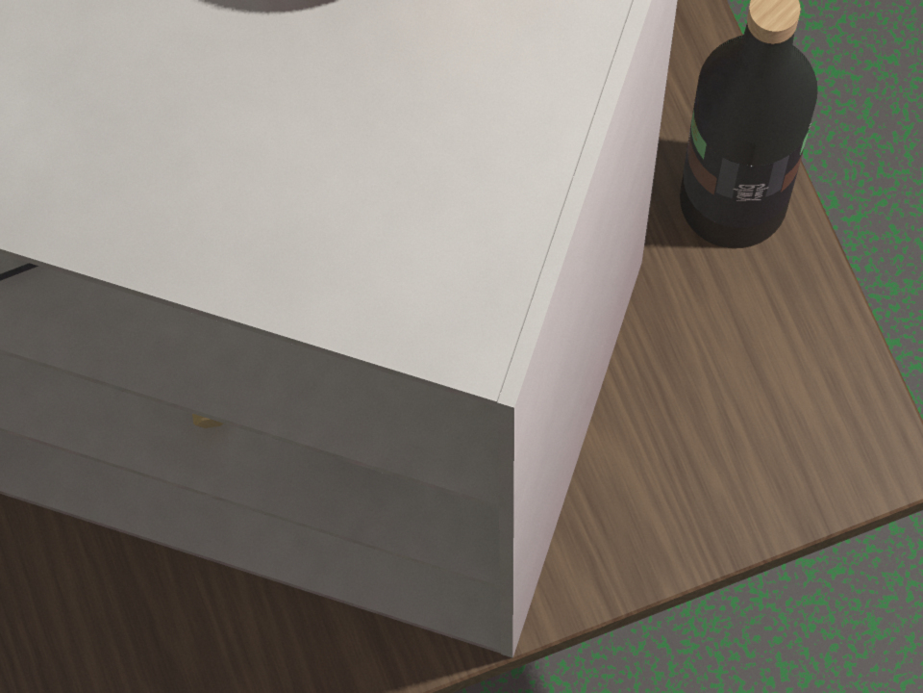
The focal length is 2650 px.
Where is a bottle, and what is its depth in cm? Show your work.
Pixel: (748, 130)
Opposite edges: (693, 112), (808, 132)
Apparent span = sqrt((808 - 693)^2 + (132 - 112)^2) = 117 px
Physical span: about 7.4 cm
Distance from the camera = focal length * physical span / apparent span = 2650 * 7.4 / 117 = 167.6 cm
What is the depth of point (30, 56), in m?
1.291
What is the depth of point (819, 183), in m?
2.555
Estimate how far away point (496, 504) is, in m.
1.404
